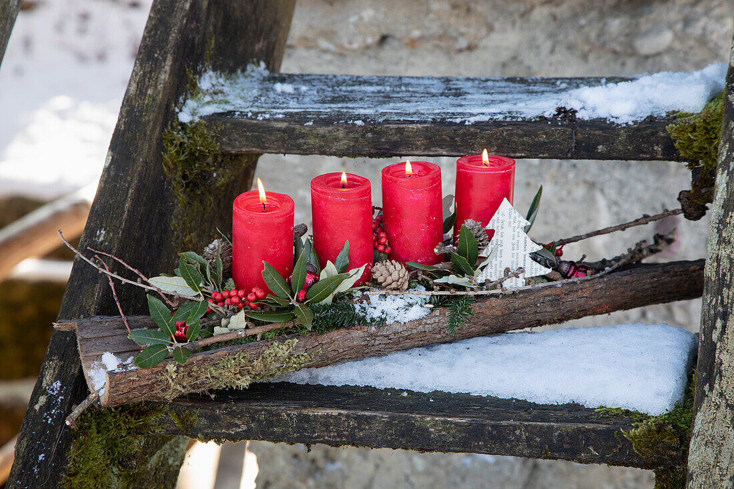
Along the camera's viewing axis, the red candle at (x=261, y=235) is 724 millimeters out.
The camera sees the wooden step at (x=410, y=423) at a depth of 704 millimeters.
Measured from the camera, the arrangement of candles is 744 millimeters away.
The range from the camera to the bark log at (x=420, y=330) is 773 millimeters.
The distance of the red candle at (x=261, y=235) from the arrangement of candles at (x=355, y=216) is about 91 millimeters.
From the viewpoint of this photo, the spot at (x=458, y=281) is 748 millimeters away.
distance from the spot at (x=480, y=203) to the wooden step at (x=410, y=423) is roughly 232 millimeters
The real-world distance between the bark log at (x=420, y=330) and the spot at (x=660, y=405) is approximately 229 millimeters.
